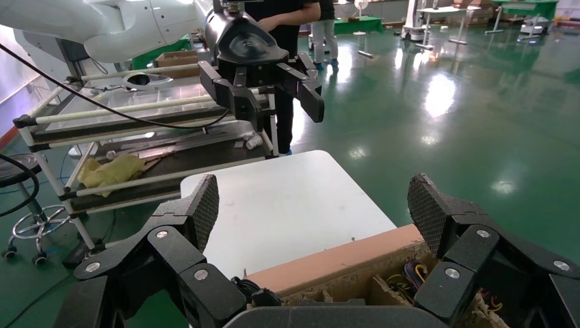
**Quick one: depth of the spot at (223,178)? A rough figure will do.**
Approx. 100 cm

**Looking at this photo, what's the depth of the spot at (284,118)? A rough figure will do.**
Approx. 146 cm

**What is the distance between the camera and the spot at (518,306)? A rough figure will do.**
Approx. 9 cm

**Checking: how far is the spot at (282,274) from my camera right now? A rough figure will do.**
Approx. 41 cm

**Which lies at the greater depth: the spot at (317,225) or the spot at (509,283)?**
The spot at (317,225)

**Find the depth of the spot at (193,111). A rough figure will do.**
Approx. 128 cm

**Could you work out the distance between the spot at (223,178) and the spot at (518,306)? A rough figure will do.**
Approx. 96 cm

